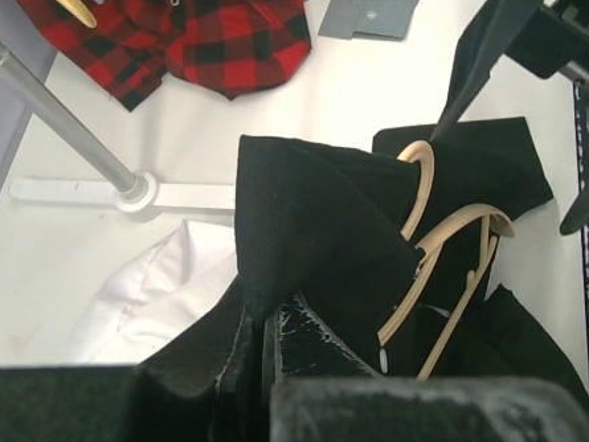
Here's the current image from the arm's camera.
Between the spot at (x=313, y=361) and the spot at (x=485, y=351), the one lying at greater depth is the spot at (x=485, y=351).
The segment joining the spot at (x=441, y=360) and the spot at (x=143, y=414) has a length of 401 mm.
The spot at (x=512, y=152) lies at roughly 525 mm from the camera.
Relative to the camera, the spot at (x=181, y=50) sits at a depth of 662 mm.
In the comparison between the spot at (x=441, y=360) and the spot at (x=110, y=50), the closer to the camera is the spot at (x=441, y=360).
